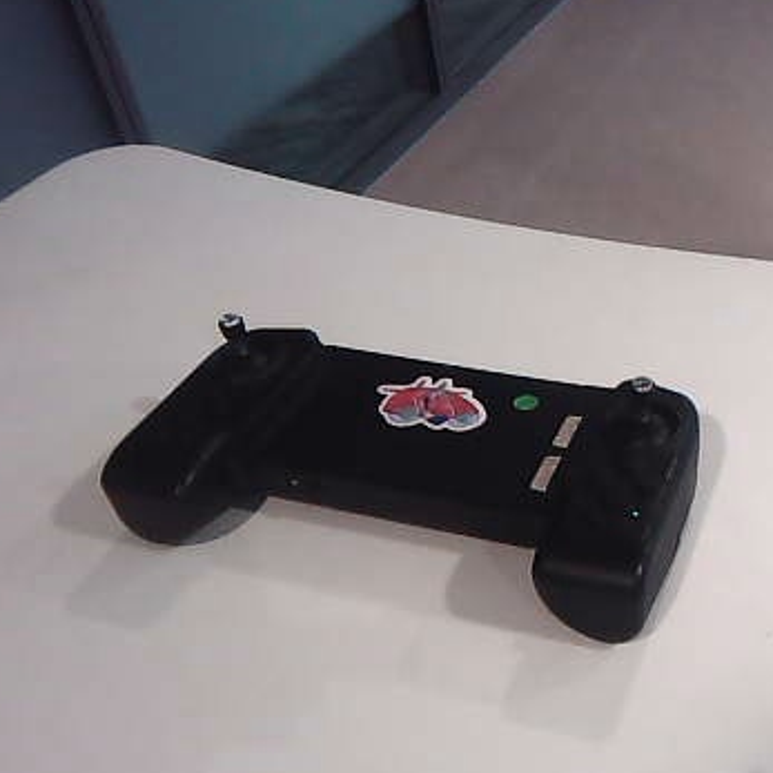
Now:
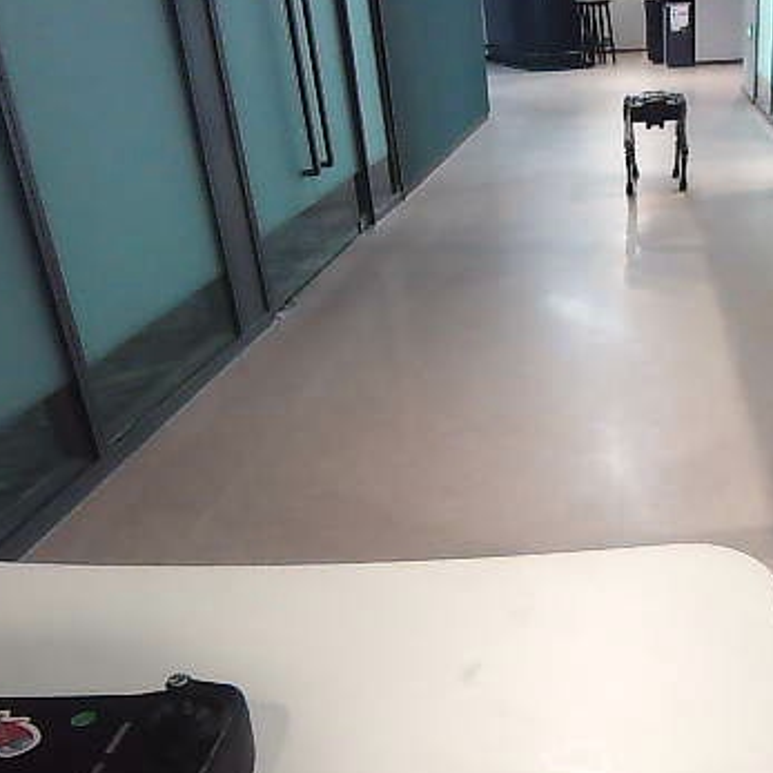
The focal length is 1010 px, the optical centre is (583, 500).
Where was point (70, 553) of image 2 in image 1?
[409, 192]
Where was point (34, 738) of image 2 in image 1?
[479, 415]
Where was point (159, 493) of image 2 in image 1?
[491, 137]
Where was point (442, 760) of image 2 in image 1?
out of view
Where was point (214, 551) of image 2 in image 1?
[542, 207]
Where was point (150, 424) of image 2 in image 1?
[485, 59]
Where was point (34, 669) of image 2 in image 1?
[457, 332]
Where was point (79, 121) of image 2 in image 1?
out of view
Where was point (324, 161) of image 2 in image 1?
out of view
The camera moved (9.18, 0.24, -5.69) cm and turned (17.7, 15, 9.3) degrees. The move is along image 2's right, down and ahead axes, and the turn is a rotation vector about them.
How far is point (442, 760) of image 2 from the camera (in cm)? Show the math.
In image 1: out of view, so can't triangulate
Depth by eye ≈ 45.0 cm
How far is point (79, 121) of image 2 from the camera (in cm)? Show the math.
In image 1: out of view, so can't triangulate
Depth by eye ≈ 237.7 cm
